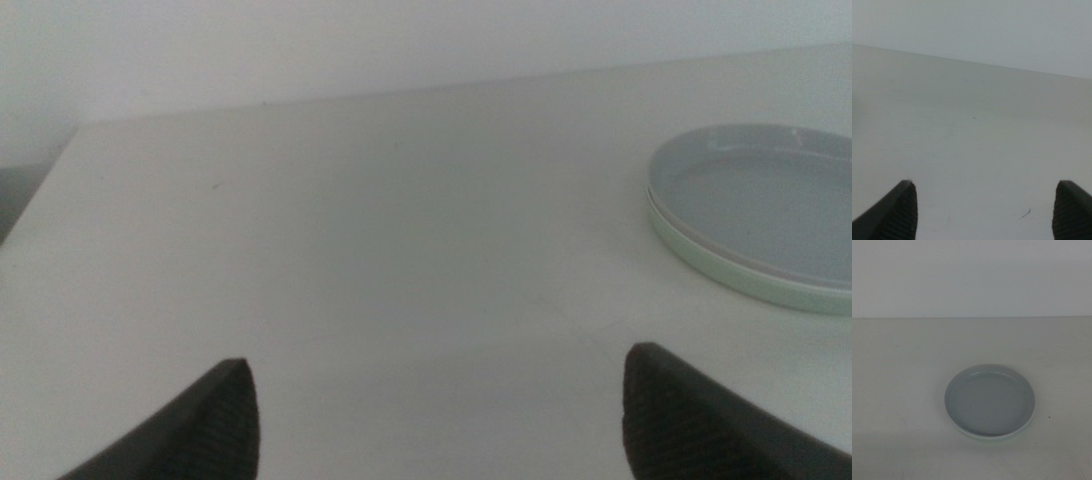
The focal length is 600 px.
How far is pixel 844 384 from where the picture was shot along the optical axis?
0.30 m

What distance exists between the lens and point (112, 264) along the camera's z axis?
0.41 metres

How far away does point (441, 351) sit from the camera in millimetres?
327

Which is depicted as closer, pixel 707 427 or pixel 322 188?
pixel 707 427

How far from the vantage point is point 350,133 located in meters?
0.56

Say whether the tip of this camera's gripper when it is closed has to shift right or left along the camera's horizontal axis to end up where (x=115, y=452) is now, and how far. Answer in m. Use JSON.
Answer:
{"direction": "left", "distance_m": 0.047}

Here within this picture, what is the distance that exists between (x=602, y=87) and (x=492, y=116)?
0.447 ft

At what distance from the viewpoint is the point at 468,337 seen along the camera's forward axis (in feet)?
1.10

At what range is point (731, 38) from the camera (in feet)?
2.20

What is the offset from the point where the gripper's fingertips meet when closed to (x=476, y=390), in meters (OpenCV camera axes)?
(0.021, 0.044, 0.186)

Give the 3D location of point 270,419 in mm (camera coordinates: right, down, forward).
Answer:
(-76, 87, 295)

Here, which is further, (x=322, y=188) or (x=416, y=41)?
(x=416, y=41)

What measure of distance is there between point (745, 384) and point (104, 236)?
41.7 centimetres

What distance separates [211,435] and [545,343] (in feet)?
0.84

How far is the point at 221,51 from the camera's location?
57.1 centimetres

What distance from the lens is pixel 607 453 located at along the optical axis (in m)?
0.27

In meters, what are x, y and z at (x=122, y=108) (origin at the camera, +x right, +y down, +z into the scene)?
(-0.292, -0.126, 0.583)

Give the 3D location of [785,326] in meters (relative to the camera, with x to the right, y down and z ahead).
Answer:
(0.201, 0.048, 0.339)

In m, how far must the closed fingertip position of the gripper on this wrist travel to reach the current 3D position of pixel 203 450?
0.05

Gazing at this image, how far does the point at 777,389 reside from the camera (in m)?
0.30

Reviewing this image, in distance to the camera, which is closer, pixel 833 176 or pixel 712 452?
pixel 712 452

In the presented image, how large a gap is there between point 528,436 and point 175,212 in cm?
31.2

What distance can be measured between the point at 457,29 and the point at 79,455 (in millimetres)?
482

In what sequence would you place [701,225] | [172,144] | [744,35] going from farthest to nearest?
1. [744,35]
2. [172,144]
3. [701,225]

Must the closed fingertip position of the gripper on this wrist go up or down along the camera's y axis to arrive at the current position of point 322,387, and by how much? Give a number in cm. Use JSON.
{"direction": "down", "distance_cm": 4.4}

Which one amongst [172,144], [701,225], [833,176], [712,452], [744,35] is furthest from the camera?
[744,35]

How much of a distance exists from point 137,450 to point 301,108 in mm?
566
